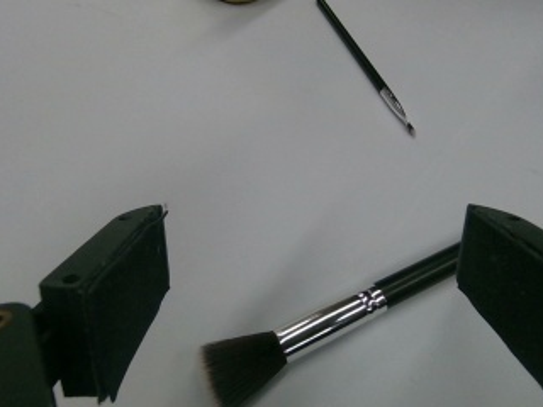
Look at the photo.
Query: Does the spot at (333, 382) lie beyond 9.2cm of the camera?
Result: yes
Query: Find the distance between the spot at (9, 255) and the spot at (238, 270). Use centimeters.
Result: about 10.8cm
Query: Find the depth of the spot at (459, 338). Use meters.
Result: about 0.148m
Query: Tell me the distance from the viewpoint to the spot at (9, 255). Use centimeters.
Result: about 17.2cm
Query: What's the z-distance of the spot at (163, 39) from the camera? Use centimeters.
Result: about 26.3cm
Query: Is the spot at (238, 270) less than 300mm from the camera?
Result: yes
